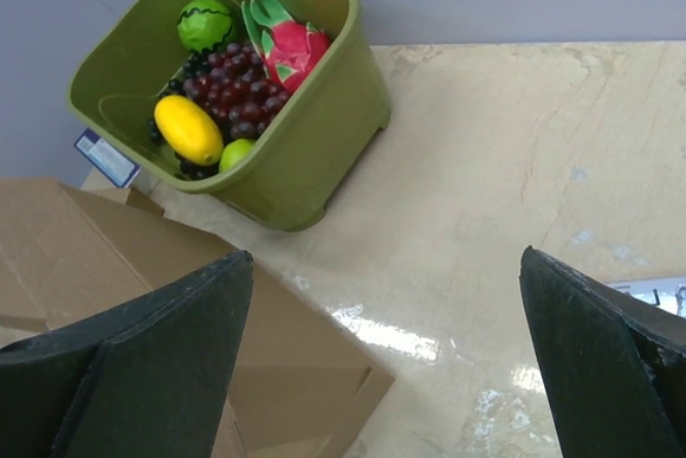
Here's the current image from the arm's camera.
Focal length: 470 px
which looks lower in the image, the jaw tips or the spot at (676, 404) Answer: The spot at (676, 404) is lower in the image.
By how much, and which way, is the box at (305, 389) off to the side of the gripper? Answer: Maybe 2.2 in left.
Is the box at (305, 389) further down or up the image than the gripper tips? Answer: The box at (305, 389) is further down in the image.
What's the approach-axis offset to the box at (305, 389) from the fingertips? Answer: About 1.0 in along the axis.
